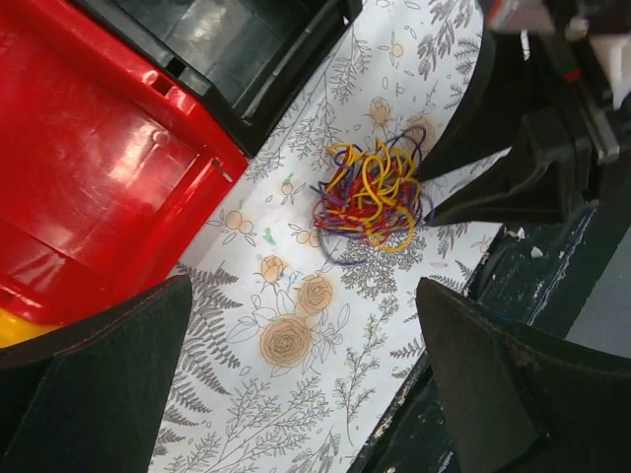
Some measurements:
Question: Left or right of the claw is the black bin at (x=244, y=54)? Answer in a sentence.
Answer: To center on the black bin, the arm must translate left.

Question: How far must I push the gripper forward so the fingertips line up with the black bin? Answer in a sentence.
Answer: The forward distance from the fingertips along the gripper's pointing direction to the black bin is 6.6 inches.

